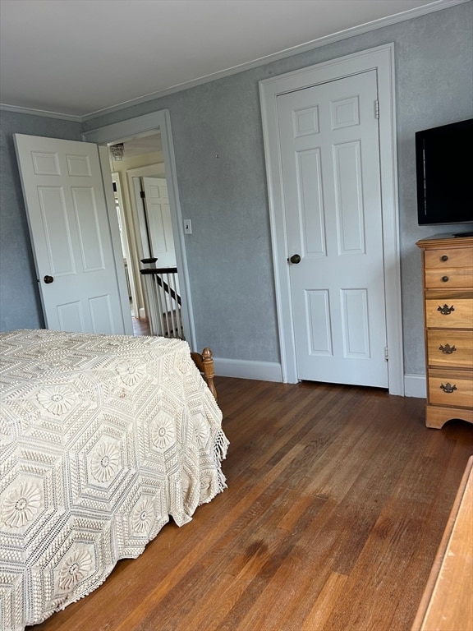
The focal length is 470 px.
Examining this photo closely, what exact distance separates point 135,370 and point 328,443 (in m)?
1.27

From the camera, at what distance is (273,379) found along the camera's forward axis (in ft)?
12.4

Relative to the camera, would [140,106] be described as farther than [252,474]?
Yes

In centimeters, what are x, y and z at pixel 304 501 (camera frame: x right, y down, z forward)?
(30, 83, 211)

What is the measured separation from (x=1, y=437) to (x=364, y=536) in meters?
1.37

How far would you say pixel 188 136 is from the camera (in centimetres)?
380

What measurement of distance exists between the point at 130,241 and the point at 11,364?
585 cm

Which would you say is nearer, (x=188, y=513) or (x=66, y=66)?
(x=188, y=513)

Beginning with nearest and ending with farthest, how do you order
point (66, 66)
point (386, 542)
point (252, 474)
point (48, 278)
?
point (386, 542) < point (252, 474) < point (66, 66) < point (48, 278)

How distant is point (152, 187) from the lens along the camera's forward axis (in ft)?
24.2

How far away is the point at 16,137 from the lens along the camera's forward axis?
367 centimetres

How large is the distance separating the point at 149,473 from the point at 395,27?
287 centimetres

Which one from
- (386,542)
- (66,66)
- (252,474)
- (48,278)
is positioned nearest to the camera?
(386,542)

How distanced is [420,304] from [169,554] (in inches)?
84.2

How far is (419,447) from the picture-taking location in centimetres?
249

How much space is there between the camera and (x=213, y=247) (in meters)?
3.88

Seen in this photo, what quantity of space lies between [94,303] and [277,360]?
1724 mm

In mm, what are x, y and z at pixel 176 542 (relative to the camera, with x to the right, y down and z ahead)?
(-244, 917, 1912)

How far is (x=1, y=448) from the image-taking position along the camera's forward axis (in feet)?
4.70

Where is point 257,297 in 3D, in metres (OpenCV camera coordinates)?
(0.17, -0.15, 3.74)

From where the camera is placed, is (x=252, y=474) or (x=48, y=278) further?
(x=48, y=278)

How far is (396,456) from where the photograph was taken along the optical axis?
7.94 ft

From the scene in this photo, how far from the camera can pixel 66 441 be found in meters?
1.61
